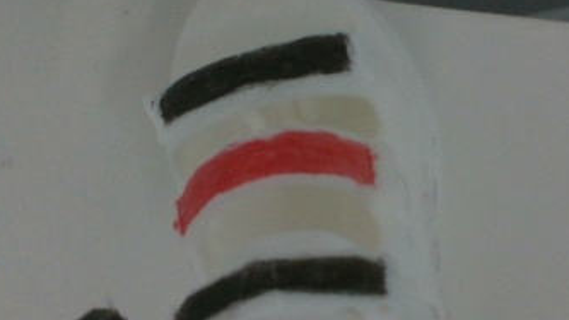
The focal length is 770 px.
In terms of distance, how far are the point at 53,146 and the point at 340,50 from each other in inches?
3.96

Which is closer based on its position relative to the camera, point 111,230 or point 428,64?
point 428,64

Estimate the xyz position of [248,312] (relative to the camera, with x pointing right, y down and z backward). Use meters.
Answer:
(-0.006, 0.026, -0.134)

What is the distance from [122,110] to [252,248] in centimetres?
8.9

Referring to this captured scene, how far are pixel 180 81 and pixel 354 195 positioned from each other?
4.9 cm

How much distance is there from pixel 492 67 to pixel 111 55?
0.10 meters

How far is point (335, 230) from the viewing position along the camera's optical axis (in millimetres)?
145

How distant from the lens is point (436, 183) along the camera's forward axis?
18.5 cm

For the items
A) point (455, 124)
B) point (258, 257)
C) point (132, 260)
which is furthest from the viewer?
point (132, 260)

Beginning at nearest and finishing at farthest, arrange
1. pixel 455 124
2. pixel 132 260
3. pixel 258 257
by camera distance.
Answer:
pixel 258 257 → pixel 455 124 → pixel 132 260

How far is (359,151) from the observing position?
15.1cm

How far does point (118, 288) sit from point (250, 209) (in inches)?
3.05

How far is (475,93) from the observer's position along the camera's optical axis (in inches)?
7.28

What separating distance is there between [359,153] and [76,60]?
10.5cm

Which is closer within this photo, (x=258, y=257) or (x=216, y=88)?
(x=258, y=257)

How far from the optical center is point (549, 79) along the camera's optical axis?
7.07 inches

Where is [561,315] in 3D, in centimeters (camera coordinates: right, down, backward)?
(6.3, 3.6, -17.5)

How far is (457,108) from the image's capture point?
0.19m

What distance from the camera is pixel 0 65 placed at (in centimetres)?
22.9

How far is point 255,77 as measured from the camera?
16.0cm

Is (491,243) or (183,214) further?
(491,243)

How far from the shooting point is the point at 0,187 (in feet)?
0.74

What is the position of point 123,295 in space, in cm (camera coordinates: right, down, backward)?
(-4.3, 3.6, -21.1)
